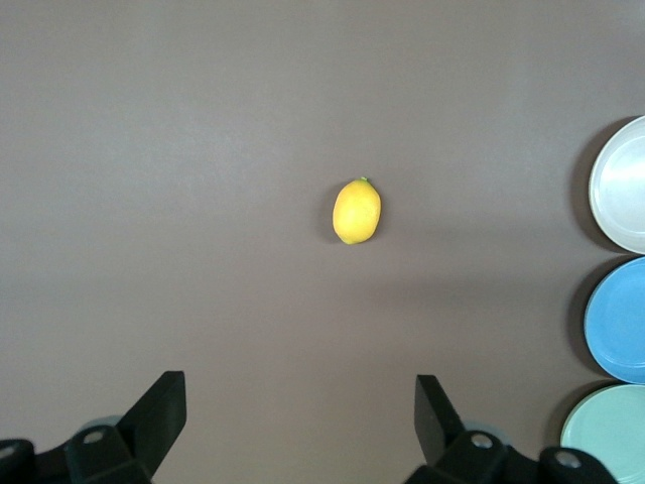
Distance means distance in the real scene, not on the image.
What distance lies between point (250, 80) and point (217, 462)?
1.930ft

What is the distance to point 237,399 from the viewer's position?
1.993 feet

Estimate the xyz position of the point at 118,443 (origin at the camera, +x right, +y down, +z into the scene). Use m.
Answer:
(-0.054, 0.052, 0.102)

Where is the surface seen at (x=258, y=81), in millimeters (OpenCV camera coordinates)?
(-94, -231, 544)

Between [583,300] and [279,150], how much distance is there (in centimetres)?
50.6

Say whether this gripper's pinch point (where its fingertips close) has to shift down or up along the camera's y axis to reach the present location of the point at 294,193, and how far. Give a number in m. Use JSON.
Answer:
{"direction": "up", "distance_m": 0.139}

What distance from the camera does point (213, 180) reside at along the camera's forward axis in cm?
56.2

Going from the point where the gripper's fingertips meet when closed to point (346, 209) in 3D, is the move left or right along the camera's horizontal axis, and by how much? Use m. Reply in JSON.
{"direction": "right", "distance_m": 0.037}

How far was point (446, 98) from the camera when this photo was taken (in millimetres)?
548

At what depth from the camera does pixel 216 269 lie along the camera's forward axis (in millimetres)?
579

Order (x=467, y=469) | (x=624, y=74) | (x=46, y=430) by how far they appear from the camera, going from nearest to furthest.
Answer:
(x=467, y=469) < (x=624, y=74) < (x=46, y=430)

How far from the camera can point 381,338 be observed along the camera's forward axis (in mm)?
594

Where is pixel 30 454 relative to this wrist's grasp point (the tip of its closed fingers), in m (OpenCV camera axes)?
(-0.064, -0.010, -0.066)

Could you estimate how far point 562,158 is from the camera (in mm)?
559

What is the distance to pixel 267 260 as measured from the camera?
57.8 cm

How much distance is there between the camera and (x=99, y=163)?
21.98 inches

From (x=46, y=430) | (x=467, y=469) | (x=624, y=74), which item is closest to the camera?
(x=467, y=469)

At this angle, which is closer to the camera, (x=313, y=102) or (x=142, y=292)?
(x=313, y=102)

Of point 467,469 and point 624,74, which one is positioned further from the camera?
point 624,74

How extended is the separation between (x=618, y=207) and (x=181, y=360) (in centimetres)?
68.5

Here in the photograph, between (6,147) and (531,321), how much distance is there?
0.812 metres

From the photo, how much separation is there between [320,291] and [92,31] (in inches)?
19.05

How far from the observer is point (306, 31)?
0.535 m

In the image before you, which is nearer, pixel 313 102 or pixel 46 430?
pixel 313 102

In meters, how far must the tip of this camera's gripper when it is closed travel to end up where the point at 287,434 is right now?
0.511

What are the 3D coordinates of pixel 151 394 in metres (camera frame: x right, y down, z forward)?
(-0.057, 0.049, 0.128)

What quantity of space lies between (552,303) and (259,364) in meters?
0.456
